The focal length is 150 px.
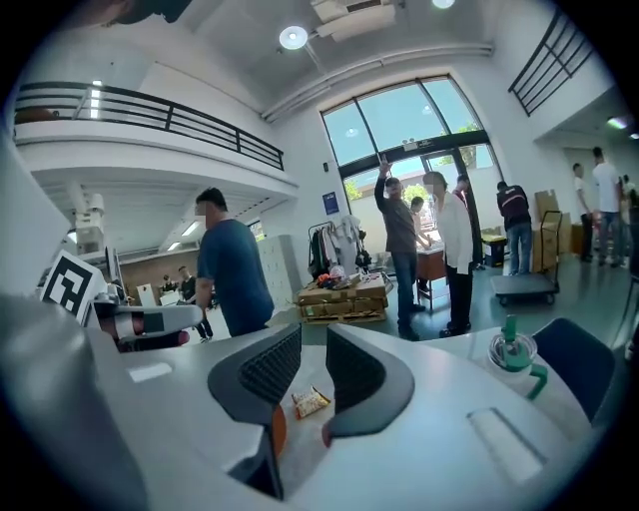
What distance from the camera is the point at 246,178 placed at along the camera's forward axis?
2.078 metres

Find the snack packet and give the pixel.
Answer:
(312, 401)

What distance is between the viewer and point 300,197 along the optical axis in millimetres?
3378

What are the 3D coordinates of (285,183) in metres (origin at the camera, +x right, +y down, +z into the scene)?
(-0.673, -1.439, 2.974)

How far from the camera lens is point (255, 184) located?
2236 mm

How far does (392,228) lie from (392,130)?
262.4 centimetres

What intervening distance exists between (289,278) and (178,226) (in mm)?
3075

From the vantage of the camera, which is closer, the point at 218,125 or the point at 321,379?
the point at 321,379

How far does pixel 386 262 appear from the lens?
3189 mm

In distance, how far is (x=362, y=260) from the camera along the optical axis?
8.806ft

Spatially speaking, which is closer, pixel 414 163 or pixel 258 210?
pixel 414 163

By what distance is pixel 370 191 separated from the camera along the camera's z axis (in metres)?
2.996

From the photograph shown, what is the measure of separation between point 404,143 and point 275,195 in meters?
2.834

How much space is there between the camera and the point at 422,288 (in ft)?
6.467

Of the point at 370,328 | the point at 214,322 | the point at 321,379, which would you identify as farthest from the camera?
the point at 214,322

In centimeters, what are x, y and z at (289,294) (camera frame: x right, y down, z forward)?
(-65.6, 100.9, 341.4)

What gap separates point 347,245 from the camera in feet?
9.537

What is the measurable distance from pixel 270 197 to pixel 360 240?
2484 mm
